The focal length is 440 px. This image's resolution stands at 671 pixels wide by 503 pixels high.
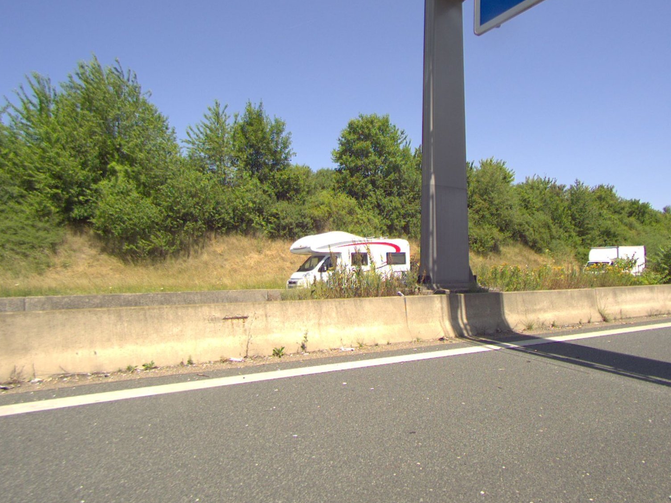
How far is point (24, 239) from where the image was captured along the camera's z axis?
24362 millimetres

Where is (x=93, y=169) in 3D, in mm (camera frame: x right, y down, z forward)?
(-17477, -5674, 31459)

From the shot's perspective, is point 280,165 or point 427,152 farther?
point 280,165

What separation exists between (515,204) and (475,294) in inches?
1976

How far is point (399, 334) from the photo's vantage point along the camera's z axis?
7.56 meters

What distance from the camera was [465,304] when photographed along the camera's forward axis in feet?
28.3

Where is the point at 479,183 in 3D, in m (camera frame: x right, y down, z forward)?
(16.18, -7.30, 49.48)

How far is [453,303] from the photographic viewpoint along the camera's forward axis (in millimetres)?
8445

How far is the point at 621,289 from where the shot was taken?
11.6 metres

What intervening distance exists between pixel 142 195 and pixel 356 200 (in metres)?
19.6

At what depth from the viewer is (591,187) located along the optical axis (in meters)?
67.9

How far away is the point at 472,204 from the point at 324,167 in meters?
16.9

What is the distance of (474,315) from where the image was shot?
28.5ft

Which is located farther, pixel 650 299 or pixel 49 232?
pixel 49 232

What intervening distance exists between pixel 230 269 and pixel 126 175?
9.65 meters

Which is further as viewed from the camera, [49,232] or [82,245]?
[82,245]

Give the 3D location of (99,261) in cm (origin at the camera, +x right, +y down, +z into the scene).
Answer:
(-1444, 59, 2659)

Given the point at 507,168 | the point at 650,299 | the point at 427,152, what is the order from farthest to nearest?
the point at 507,168 → the point at 650,299 → the point at 427,152

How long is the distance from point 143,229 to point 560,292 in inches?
988

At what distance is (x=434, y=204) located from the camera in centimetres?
926

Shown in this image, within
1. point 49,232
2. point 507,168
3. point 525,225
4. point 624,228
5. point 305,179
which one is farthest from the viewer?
point 624,228

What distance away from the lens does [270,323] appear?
256 inches

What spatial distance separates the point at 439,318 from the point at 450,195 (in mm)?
2807
